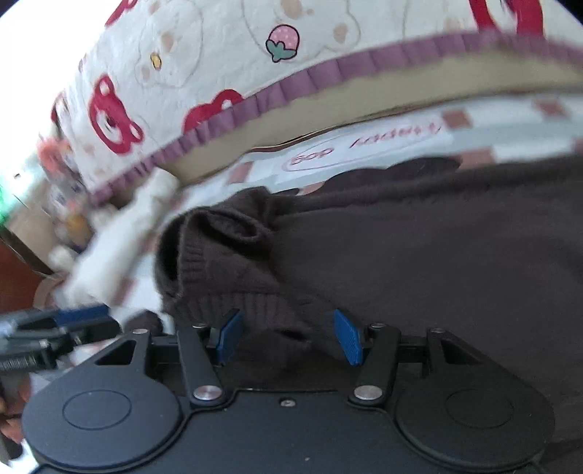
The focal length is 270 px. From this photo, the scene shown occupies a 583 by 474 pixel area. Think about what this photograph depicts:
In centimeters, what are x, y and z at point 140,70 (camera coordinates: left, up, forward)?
(34.6, 42.9, 45.7)

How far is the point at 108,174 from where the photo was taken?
71.2 centimetres

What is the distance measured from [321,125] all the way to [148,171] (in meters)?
0.521

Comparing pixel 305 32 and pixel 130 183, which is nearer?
pixel 305 32

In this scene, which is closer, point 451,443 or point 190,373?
point 451,443

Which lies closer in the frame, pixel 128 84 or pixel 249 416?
pixel 249 416

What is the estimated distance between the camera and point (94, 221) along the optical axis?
753 millimetres

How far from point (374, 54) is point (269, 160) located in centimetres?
30.2

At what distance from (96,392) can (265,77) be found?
55.2cm

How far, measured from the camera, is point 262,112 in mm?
513

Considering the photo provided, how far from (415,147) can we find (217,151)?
466 mm

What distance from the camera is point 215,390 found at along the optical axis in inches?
2.18

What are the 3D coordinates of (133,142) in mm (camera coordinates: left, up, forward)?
(436, 309, 627)

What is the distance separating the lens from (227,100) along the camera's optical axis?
50.0cm

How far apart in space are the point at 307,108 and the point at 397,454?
0.559 m

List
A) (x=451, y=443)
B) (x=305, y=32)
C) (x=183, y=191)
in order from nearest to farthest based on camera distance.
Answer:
(x=451, y=443) < (x=305, y=32) < (x=183, y=191)

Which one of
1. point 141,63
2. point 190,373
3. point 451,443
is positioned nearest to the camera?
point 451,443

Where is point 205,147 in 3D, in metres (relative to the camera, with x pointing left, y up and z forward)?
(0.200, 0.257, 0.609)

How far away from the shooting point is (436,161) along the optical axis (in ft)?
0.926

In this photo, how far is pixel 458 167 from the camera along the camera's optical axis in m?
0.261

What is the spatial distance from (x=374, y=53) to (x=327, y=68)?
9.5 cm

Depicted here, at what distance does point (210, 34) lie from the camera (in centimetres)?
38.7

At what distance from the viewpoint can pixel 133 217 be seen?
569 millimetres
